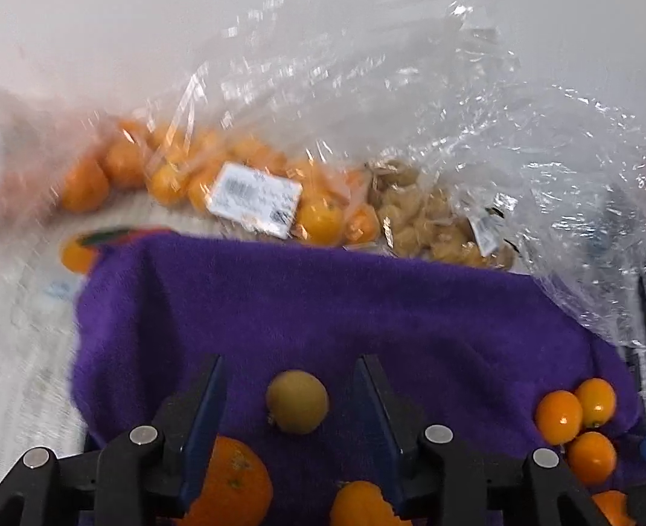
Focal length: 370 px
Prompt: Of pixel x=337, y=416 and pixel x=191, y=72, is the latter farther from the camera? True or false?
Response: True

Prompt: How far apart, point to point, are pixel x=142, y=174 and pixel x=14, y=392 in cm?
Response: Approximately 17 cm

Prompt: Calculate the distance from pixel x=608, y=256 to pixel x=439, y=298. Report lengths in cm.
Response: Approximately 18 cm

